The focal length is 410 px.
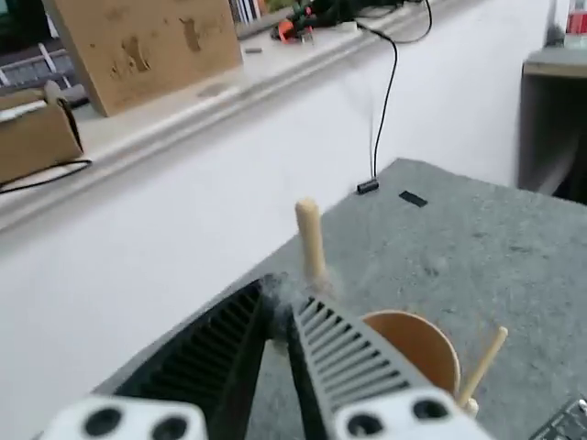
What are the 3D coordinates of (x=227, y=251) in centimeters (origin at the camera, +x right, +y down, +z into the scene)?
(-9.0, 4.4, 55.8)

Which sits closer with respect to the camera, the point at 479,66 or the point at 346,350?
the point at 346,350

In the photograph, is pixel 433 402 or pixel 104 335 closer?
pixel 433 402

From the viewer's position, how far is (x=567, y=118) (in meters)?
1.21

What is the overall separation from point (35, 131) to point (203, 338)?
0.33 meters

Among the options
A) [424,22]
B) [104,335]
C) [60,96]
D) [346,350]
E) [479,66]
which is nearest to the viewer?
[346,350]

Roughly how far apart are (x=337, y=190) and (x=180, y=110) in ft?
1.05

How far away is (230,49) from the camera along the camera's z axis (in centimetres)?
50.2

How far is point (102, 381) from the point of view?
1.603 ft

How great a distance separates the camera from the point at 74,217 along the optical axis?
0.41 metres

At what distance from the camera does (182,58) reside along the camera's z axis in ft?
1.54

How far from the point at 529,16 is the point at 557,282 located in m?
0.76

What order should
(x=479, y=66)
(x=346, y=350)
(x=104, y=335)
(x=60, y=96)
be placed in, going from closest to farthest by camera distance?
(x=346, y=350) → (x=60, y=96) → (x=104, y=335) → (x=479, y=66)

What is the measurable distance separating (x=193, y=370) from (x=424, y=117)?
0.78m

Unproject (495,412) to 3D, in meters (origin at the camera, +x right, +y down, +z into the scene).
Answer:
(0.182, 0.175, 0.374)

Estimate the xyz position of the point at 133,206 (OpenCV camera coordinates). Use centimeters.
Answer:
(-17.3, -1.3, 44.9)

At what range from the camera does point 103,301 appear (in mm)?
459

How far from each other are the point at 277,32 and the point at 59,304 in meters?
0.45

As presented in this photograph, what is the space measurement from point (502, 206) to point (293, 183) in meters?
0.30

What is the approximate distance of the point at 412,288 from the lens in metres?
0.51

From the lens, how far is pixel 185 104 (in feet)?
1.44

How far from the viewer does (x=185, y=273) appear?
0.52m
